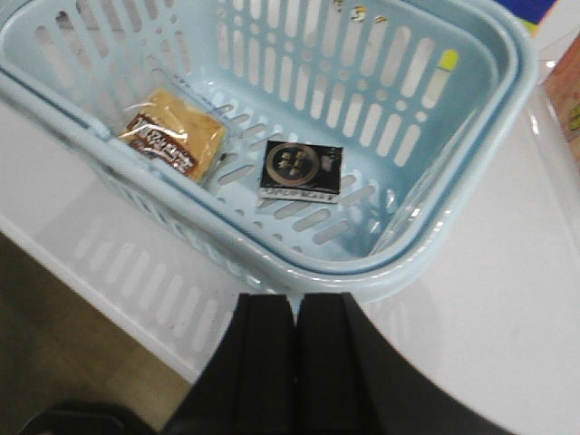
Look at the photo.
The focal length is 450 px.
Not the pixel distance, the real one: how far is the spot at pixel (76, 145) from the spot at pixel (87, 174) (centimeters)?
About 22.1 centimeters.
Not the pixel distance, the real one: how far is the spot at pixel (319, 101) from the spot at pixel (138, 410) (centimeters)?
About 91.8 centimeters.
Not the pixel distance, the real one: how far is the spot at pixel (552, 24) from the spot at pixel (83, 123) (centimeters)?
About 56.5 centimeters.
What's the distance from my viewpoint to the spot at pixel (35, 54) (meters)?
About 0.311 meters.
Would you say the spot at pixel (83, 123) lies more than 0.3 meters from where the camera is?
No.
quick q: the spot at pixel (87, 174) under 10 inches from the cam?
No.
